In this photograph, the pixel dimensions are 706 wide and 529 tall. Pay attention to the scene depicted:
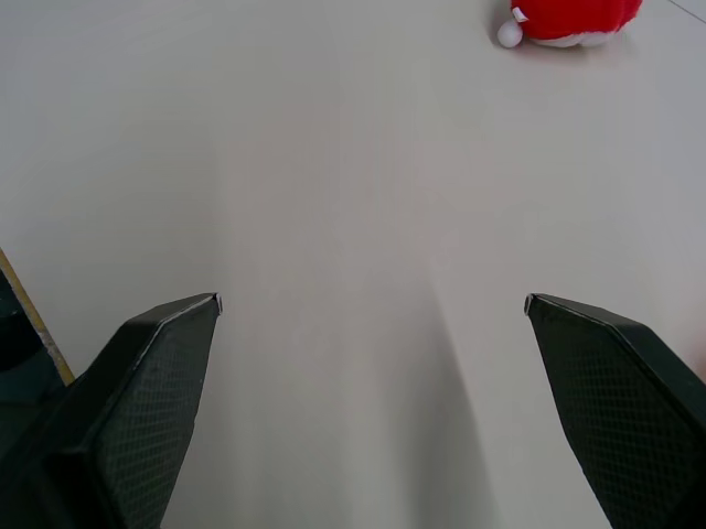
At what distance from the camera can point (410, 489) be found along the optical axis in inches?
4.43

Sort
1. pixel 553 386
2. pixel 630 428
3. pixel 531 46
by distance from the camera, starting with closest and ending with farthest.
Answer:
pixel 630 428 < pixel 553 386 < pixel 531 46

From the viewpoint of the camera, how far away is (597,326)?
7.3 centimetres

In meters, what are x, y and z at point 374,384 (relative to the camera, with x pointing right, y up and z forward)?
(0.008, -0.036, 0.127)

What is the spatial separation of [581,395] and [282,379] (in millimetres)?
76

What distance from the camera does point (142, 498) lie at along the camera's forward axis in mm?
63

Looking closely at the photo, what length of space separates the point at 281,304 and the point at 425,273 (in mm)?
49

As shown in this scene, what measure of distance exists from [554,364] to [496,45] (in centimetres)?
20.7

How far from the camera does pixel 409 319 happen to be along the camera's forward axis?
139 millimetres

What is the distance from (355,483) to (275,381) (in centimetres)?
3.4

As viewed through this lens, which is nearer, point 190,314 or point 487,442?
point 190,314

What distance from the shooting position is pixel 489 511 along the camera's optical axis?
110mm

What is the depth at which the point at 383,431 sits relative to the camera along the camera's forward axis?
0.393 ft

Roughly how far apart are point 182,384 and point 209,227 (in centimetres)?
8.1

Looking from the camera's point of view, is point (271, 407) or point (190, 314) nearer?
point (190, 314)

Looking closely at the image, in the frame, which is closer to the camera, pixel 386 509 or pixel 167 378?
pixel 167 378

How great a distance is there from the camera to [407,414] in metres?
0.123

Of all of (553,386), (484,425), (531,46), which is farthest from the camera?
(531,46)

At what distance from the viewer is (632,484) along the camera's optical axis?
0.064 m

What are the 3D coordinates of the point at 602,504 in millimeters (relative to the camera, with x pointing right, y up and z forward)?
(42, -40, 70)

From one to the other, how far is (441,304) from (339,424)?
0.166 feet

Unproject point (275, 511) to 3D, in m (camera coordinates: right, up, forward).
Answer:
(-0.017, -0.061, 0.104)

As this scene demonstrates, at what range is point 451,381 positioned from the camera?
0.129 m
